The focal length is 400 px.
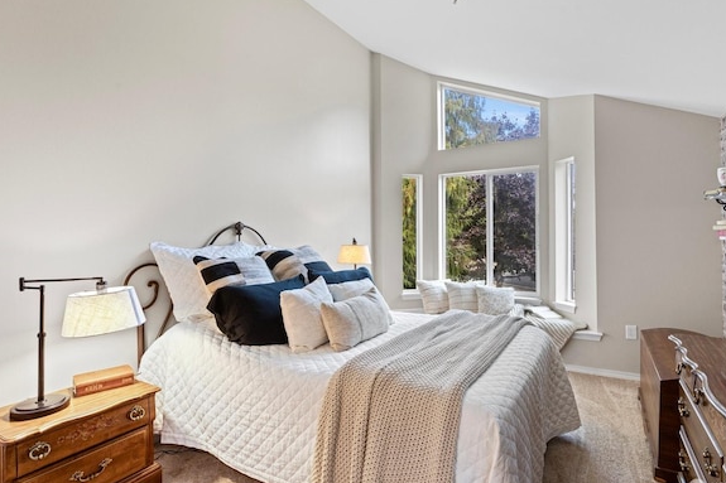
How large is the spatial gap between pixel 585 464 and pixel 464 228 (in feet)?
9.80

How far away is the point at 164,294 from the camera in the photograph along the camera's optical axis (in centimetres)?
265

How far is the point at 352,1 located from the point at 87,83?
2.29 m

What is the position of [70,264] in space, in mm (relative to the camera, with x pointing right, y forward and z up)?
(-1568, 2205, -122)

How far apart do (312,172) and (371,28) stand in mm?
1556

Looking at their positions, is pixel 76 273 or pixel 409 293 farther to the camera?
pixel 409 293

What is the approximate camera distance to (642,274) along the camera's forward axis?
136 inches

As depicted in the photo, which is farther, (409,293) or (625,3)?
(409,293)

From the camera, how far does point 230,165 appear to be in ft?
10.1

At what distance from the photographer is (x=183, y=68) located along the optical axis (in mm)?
2780

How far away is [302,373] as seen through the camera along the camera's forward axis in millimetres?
1913

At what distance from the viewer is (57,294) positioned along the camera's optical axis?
2167 millimetres

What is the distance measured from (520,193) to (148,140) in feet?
12.1

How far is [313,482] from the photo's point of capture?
1.70 meters

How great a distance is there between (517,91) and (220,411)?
411 cm

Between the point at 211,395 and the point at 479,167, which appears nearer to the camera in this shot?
the point at 211,395

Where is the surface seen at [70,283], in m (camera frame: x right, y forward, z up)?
(-1.57, 2.20, -0.22)

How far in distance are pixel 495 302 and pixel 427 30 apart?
270 centimetres

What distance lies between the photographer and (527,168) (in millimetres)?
4376

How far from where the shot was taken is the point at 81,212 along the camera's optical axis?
2252mm

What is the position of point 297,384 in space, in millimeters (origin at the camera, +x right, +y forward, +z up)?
(-307, 1896, -672)

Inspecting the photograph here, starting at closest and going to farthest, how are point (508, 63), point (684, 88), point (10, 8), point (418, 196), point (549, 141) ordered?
point (10, 8), point (684, 88), point (508, 63), point (549, 141), point (418, 196)

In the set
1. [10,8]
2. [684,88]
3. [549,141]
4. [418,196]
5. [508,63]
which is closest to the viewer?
[10,8]
